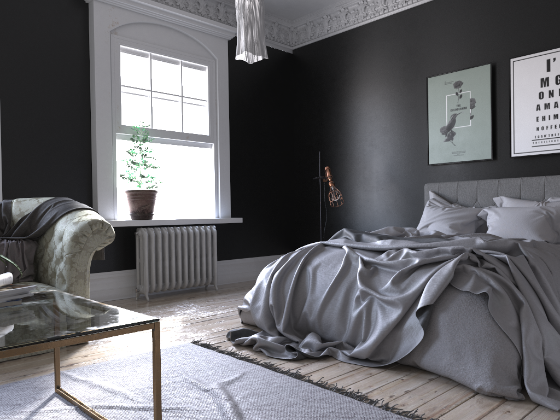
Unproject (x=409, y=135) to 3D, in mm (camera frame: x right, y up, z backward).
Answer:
(1650, 1065, -6160)

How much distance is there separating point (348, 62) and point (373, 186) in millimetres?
1809

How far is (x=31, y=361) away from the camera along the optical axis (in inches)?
128

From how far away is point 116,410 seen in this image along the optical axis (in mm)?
2380

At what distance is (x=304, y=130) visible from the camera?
746 cm

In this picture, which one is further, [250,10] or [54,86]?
[54,86]

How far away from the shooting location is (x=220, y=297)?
18.5 feet

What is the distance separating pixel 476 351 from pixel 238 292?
3671mm

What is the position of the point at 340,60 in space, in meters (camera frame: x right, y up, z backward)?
(0.87, 2.27, -6.93)

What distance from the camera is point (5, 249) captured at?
12.5 feet

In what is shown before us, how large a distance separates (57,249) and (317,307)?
2057 mm

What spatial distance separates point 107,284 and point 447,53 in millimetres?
4795

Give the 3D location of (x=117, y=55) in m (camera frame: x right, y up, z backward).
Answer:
(-1.84, 1.86, -5.49)

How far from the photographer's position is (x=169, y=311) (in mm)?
4815

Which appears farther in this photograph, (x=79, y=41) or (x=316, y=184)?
(x=316, y=184)

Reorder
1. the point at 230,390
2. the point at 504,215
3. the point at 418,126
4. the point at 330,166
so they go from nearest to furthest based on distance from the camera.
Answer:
1. the point at 230,390
2. the point at 504,215
3. the point at 418,126
4. the point at 330,166

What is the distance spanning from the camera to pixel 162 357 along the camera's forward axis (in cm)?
326

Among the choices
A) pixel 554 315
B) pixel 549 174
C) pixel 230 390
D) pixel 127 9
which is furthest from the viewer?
pixel 127 9

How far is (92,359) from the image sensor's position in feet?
10.7

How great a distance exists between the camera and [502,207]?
4821 mm

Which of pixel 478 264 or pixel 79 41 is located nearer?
pixel 478 264

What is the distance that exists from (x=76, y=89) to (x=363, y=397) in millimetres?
4499

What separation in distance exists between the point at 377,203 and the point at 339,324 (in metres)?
3.44
